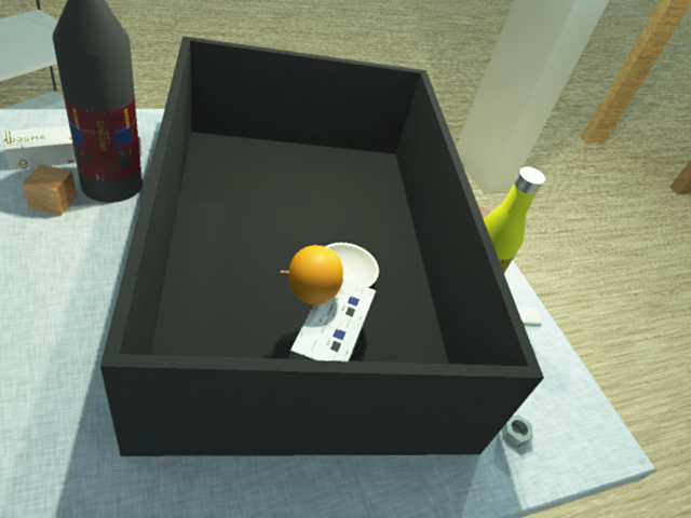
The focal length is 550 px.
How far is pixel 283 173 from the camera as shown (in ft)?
3.09

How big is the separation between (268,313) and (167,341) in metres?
0.13

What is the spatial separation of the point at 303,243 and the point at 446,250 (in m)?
0.21

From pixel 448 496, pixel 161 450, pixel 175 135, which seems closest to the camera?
pixel 161 450

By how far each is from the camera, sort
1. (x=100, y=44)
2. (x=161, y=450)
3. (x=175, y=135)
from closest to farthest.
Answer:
1. (x=161, y=450)
2. (x=100, y=44)
3. (x=175, y=135)

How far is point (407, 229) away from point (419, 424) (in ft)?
1.29

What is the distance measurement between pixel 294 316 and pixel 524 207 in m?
0.33

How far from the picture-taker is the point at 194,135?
966mm

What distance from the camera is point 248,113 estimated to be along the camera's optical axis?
3.133 ft

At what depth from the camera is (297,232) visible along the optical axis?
846 mm

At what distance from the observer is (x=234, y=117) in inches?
37.68

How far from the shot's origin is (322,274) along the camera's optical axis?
0.61 m

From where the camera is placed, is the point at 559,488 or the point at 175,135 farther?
the point at 175,135

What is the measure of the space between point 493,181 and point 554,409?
1568mm

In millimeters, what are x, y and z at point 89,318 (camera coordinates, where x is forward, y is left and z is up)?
(675, 314, -73)

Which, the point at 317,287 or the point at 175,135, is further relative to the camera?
the point at 175,135

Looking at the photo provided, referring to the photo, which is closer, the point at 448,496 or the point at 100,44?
the point at 448,496

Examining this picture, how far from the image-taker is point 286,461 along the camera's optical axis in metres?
0.60

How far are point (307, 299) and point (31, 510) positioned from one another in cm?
33.5

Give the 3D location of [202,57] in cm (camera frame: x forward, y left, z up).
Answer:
(87.5, 22.7, 31.9)

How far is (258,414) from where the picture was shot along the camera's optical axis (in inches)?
20.96

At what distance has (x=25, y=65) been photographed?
164.9cm

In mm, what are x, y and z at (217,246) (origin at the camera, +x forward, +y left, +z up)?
(794, 184, 18)
